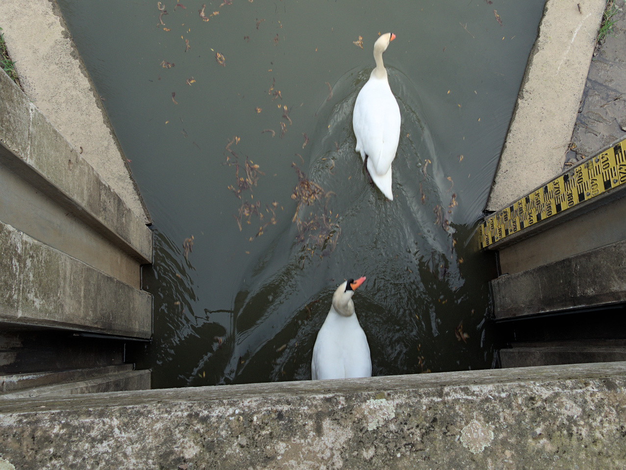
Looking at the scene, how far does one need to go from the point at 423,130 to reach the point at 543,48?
6.17 ft

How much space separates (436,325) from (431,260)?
70 cm

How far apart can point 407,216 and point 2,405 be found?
3.51 meters

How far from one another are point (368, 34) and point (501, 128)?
77.3 inches

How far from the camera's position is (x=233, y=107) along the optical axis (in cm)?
401

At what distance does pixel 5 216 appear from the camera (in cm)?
204

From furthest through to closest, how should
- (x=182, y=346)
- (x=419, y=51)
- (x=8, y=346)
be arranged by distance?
(x=419, y=51), (x=182, y=346), (x=8, y=346)

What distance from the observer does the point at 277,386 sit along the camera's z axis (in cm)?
177

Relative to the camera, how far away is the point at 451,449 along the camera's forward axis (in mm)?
1406

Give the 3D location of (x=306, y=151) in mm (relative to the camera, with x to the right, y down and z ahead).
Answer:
(-72, -934, 3947)

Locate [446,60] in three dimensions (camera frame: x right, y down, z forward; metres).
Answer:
(1.64, -2.13, 4.30)

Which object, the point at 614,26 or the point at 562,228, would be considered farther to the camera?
the point at 614,26

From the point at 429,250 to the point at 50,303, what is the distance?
11.1ft

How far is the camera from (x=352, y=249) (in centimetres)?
380

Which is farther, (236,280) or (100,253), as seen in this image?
(236,280)

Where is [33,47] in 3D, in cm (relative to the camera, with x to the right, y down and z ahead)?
(-313, -210, 394)

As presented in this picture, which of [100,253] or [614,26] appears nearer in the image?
[100,253]

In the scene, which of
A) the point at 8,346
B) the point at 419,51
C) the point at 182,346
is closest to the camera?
the point at 8,346

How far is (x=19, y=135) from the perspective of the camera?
1.94 m

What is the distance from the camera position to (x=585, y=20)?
4.31 m

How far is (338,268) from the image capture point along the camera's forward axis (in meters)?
3.79

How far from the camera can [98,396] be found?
5.52ft

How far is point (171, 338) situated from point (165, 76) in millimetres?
2928
